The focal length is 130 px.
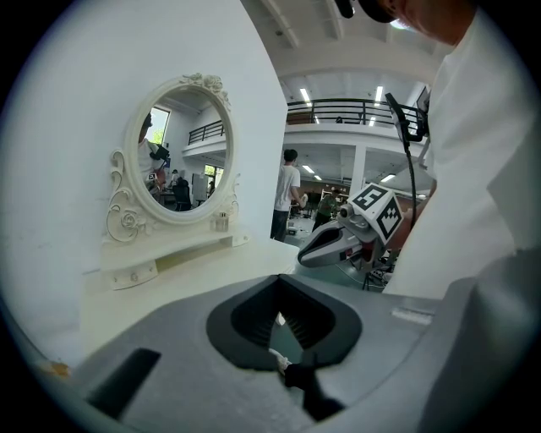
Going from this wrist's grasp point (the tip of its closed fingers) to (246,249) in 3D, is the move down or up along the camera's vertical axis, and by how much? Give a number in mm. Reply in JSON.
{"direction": "down", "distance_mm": 142}

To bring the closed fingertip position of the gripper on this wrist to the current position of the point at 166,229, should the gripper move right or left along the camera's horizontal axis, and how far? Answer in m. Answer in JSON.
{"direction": "left", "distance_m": 0.456}

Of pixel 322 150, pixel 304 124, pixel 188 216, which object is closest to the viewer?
pixel 188 216

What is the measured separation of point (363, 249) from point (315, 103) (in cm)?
395.8

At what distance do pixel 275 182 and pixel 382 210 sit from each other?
120.5 centimetres

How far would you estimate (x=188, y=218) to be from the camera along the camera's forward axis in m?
0.527

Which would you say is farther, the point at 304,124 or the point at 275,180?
the point at 304,124

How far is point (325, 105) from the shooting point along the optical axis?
8.217 feet

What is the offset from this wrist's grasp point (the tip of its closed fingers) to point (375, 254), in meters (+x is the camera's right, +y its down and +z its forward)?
(0.168, 0.014, 0.067)

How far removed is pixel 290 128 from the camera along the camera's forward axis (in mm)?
2907

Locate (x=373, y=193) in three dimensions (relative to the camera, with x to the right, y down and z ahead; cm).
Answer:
(17.2, -3.8, 18.3)

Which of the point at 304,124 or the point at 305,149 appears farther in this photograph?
the point at 305,149

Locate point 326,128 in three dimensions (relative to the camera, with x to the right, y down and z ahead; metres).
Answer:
(1.236, -1.982, 2.438)

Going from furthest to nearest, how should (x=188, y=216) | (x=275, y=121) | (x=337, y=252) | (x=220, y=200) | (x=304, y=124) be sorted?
(x=304, y=124)
(x=275, y=121)
(x=220, y=200)
(x=188, y=216)
(x=337, y=252)

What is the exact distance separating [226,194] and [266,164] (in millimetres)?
521

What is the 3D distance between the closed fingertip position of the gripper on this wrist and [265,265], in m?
0.509

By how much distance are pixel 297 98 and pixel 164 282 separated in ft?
14.377

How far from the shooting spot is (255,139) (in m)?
0.837

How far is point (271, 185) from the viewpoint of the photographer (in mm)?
1236

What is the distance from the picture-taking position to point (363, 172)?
7.368 feet

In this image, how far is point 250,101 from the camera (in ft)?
2.206

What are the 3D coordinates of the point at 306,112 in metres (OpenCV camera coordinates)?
(0.913, -2.739, 2.811)

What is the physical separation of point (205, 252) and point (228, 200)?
1.060 ft

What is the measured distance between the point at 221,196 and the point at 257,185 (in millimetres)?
385

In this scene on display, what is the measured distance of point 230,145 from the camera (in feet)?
2.190

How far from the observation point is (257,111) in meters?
0.764

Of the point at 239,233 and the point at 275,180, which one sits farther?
the point at 275,180
